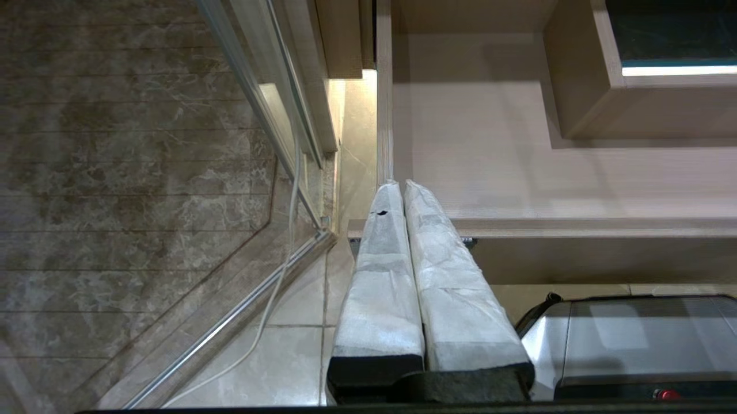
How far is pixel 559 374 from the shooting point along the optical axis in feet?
1.43

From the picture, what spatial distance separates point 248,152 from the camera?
2.677 feet

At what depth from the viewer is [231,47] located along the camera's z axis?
0.28 metres

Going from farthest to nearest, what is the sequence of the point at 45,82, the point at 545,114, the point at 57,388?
the point at 45,82
the point at 57,388
the point at 545,114

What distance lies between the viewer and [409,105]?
1.818 feet

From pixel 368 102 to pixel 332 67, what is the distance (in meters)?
0.27

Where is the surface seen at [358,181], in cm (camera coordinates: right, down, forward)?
(-1.2, -7.4, 80.7)

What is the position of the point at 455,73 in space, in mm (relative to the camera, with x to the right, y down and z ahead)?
(144, -221, 569)

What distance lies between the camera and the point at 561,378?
434mm

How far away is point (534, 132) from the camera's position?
0.53 meters

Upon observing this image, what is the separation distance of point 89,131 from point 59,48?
11.25 inches

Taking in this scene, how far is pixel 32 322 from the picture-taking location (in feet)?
2.28

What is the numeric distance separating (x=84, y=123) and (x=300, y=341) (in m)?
0.71

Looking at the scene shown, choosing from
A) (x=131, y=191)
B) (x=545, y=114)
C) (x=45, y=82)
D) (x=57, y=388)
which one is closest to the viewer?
(x=545, y=114)

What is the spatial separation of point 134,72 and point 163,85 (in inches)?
3.50

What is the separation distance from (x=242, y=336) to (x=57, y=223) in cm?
45.9

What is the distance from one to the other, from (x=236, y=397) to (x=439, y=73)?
0.66 metres

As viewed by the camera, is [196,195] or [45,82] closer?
[196,195]

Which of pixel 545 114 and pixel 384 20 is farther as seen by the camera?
pixel 545 114

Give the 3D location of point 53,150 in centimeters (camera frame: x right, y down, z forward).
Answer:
(-69.5, -14.7, 82.8)

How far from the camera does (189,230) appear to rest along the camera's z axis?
743mm

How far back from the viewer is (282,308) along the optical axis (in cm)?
71.4

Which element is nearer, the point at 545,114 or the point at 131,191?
the point at 545,114
